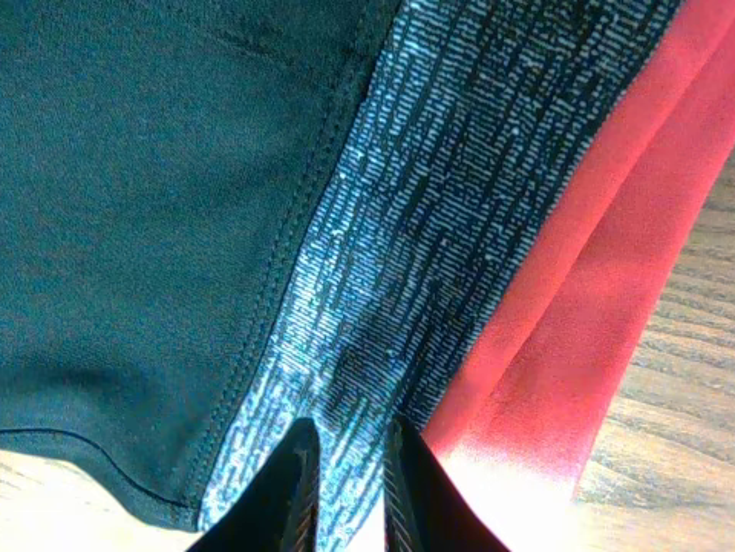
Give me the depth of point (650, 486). 14.4 cm
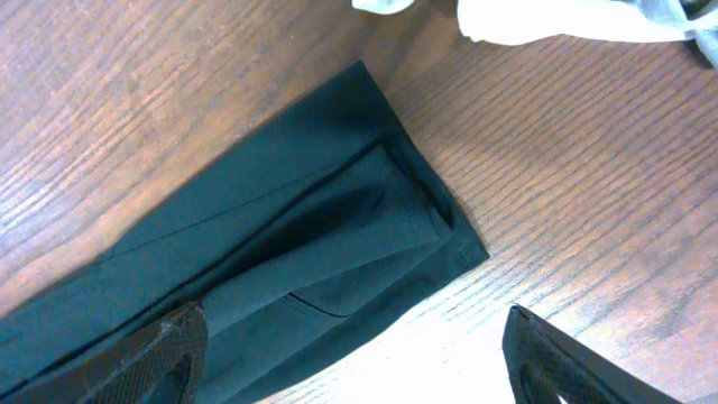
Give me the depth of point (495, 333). 19.5 cm
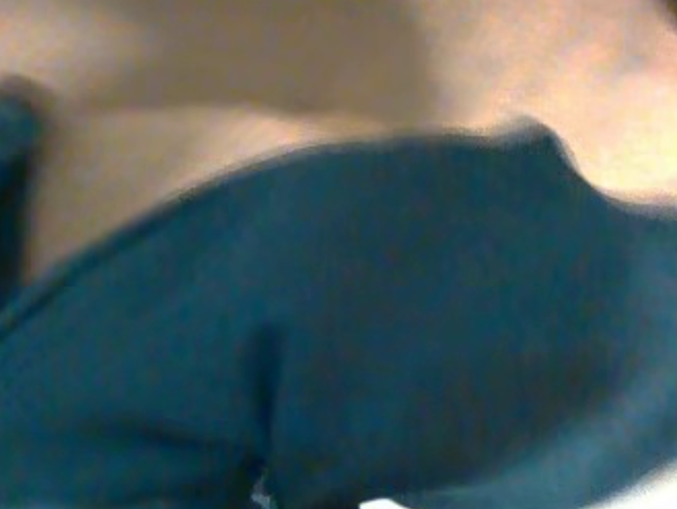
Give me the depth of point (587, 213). 25.6 cm
